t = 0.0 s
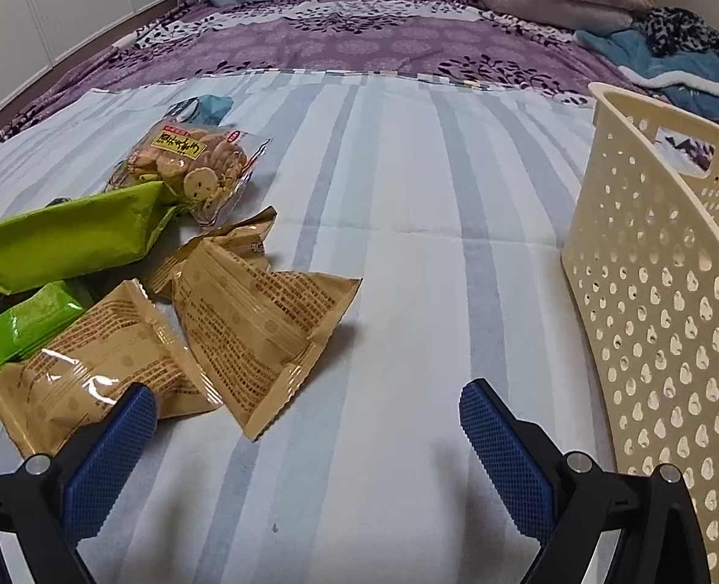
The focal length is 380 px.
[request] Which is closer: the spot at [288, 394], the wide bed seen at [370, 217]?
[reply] the spot at [288, 394]
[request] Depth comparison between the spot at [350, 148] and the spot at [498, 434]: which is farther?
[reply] the spot at [350, 148]
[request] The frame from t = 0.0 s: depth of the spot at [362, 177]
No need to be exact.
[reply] 26 cm
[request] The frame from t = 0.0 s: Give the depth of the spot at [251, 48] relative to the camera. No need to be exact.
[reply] 70 cm
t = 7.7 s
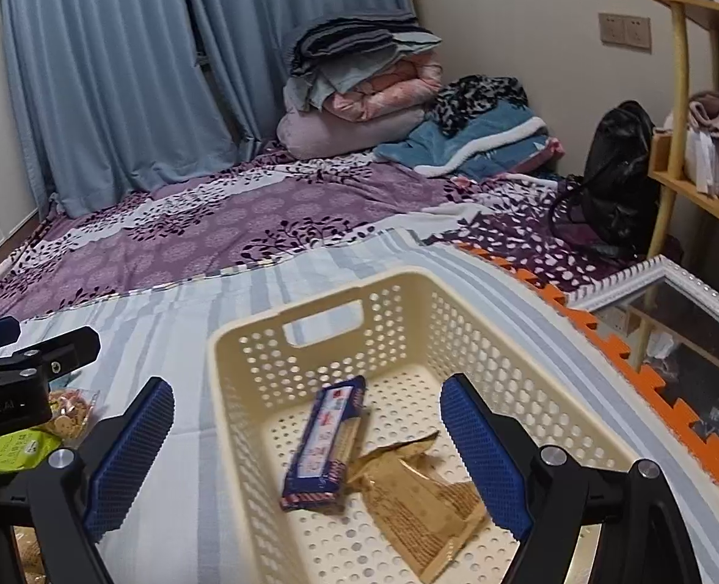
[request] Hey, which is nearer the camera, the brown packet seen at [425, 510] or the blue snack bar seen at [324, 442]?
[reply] the brown packet
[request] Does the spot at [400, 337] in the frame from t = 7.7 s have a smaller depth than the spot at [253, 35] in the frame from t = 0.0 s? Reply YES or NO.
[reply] YES
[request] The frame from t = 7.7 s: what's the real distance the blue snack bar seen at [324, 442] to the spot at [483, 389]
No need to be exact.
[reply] 12 cm
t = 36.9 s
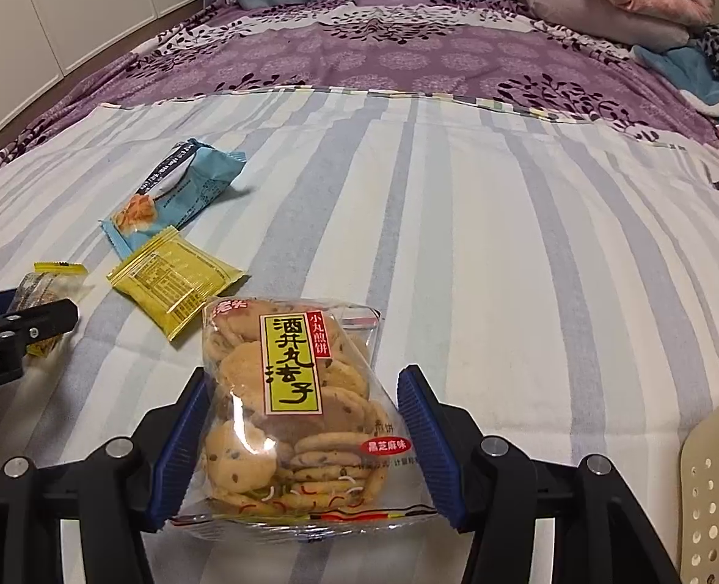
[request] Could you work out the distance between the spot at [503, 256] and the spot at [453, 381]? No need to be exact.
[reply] 8 cm
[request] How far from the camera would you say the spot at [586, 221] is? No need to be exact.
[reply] 21 cm
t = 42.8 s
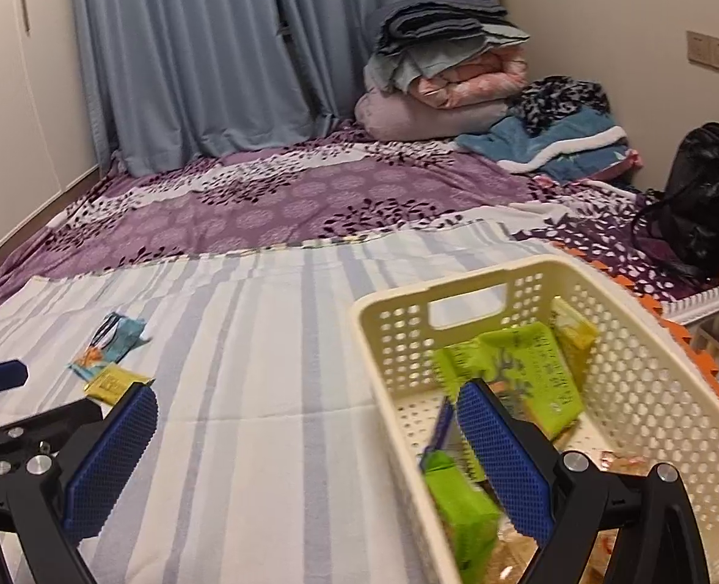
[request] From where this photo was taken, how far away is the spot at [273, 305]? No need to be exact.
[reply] 46 cm
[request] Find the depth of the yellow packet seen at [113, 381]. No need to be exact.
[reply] 33 cm
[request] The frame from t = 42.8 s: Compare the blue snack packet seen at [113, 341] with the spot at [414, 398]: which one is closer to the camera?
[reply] the spot at [414, 398]
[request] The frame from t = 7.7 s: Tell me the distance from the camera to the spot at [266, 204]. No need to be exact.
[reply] 106 cm
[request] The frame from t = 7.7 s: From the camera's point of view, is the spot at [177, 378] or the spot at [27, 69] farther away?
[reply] the spot at [27, 69]
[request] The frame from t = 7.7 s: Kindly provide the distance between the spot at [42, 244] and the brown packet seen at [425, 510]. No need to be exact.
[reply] 157 cm
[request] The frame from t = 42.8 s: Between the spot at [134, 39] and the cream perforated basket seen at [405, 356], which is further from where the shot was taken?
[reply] the spot at [134, 39]
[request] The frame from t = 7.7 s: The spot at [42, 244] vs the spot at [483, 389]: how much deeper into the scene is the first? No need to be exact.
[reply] 81 cm
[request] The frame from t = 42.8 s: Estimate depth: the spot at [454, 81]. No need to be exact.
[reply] 114 cm
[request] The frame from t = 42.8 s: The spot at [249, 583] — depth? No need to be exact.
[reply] 18 cm
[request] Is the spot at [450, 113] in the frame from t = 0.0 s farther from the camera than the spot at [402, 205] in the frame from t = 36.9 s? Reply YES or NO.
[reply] YES
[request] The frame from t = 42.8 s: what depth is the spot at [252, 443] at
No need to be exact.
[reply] 28 cm
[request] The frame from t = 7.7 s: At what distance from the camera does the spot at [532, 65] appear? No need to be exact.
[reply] 97 cm
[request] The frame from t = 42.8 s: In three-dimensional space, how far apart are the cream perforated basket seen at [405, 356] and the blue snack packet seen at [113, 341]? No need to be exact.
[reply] 33 cm
